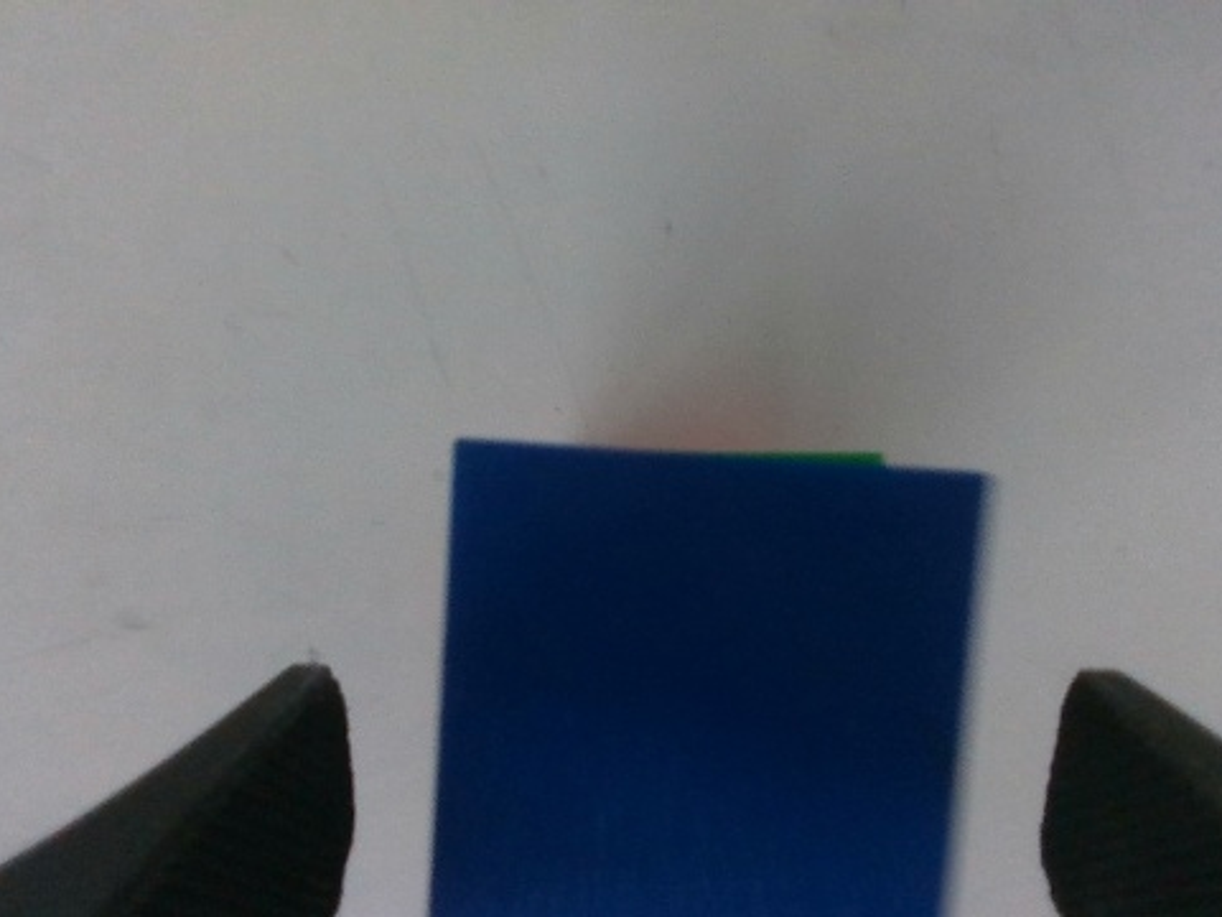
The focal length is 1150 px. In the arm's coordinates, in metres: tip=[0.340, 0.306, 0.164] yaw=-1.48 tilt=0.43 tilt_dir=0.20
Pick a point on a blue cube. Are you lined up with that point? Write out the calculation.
Blue cube: pixel (703, 676)
Where the gripper would land: (692, 709)
Gap right in the picture ≈ 0.001 m
Gap up in the picture ≈ 0.004 m
Picture right, in the arm's axes = (cos(yaw), sin(yaw)) = (cos(-1.48), sin(-1.48)) = (0.091, -0.996)
Picture up, in the arm's axes = (-sin(yaw), cos(yaw)) = (0.996, 0.091)
Move = gap right · picture right + gap up · picture up = 0.001 · (0.091, -0.996) + 0.004 · (0.996, 0.091) = (0.004, -0.001) m
New position = tip + move = (0.340, 0.306) + (0.004, -0.001) = (0.344, 0.305) m
Length of the move = √(0.004² + (-0.001)²) = 0.004 m
Lined up (within 0.02 m)? 0.004 < 0.02, so yes
